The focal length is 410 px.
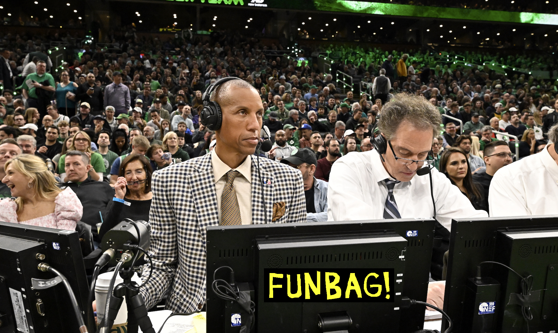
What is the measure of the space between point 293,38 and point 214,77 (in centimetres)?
905

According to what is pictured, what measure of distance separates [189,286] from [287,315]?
763mm

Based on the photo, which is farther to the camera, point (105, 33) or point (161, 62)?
point (105, 33)

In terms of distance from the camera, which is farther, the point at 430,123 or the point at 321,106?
the point at 321,106

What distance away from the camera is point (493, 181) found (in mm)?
2141

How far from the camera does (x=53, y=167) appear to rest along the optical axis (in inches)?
206

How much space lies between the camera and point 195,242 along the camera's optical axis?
162 centimetres

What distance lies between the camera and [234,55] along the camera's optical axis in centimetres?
1644

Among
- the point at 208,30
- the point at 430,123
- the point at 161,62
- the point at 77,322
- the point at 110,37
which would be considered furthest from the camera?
the point at 208,30

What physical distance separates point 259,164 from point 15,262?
95 centimetres

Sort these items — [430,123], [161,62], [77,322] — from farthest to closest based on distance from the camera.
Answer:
1. [161,62]
2. [430,123]
3. [77,322]

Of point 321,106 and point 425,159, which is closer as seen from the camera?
point 425,159

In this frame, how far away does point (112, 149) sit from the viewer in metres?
6.39

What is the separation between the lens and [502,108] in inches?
419

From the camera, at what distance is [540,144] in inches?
258

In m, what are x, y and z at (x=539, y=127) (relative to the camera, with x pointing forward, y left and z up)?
(9.52, -5.99, 0.90)

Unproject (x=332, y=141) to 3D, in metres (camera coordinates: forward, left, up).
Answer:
(5.48, -0.71, 0.33)

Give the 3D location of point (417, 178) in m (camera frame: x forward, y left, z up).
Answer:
(1.92, -0.64, -0.05)

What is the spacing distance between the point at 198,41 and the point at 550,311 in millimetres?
16984

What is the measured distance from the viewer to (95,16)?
19.0 metres

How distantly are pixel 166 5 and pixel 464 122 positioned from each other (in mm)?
16600

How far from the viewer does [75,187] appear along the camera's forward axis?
3852 millimetres

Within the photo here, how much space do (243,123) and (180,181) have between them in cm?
34
